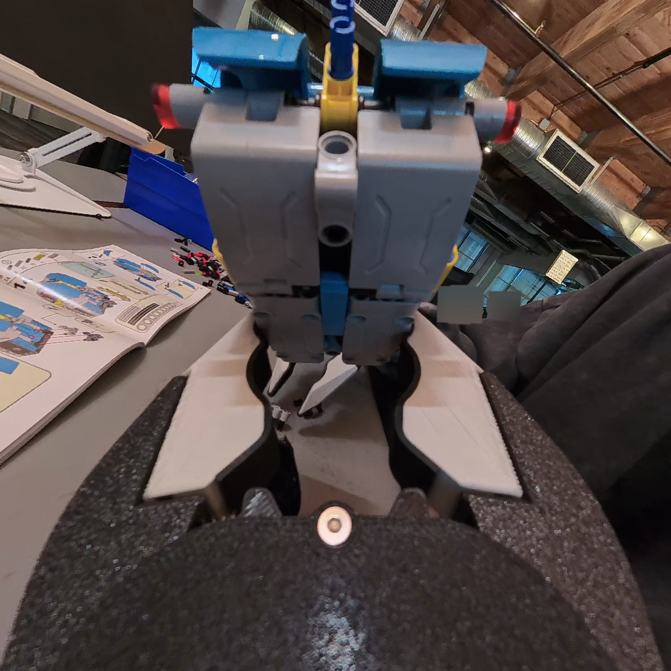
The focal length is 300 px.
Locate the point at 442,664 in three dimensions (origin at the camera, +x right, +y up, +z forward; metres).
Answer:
(0.014, -0.042, 0.038)

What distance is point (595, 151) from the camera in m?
3.499

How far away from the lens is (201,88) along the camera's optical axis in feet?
0.215

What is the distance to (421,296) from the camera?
88 mm

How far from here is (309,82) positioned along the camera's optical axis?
0.069 meters

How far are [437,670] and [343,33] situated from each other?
11.0 centimetres

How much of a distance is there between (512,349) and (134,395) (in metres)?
0.415

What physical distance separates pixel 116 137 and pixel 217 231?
0.481m

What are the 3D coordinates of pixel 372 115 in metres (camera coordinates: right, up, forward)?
(0.008, 0.047, 0.063)

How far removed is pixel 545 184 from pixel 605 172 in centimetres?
87.3

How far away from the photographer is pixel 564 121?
3563mm

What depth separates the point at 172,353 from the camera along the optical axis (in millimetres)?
269

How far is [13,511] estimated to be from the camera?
12.8cm

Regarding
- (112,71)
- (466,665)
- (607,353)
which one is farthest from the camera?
(112,71)

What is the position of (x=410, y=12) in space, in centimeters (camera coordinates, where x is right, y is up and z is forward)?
(81.8, 356.1, 323.4)

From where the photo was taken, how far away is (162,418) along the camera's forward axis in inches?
3.01

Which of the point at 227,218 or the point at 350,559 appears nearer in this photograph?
the point at 350,559

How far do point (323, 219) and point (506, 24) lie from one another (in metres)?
4.537

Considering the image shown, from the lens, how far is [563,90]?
319.2 centimetres

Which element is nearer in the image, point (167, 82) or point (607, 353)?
point (607, 353)

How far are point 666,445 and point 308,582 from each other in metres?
0.318

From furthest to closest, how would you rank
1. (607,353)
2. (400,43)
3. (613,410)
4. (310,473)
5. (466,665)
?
(607,353) → (613,410) → (310,473) → (400,43) → (466,665)

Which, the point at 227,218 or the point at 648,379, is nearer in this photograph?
the point at 227,218
